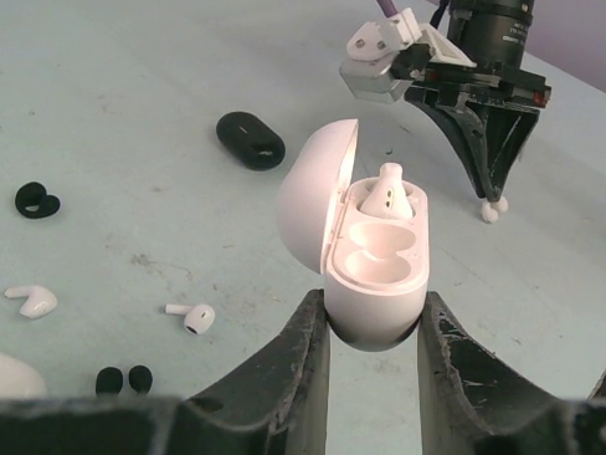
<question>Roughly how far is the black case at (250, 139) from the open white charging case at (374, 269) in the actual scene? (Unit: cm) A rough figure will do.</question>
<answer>~33 cm.</answer>
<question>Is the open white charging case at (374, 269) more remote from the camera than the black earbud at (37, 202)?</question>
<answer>Nope.</answer>
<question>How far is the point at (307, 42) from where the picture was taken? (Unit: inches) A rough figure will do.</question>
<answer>~25 in.</answer>
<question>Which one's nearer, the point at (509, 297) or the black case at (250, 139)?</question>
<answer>The point at (509, 297).</answer>
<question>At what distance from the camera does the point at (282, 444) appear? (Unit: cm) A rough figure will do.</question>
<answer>~7 cm.</answer>
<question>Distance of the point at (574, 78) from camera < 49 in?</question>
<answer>Yep.</answer>
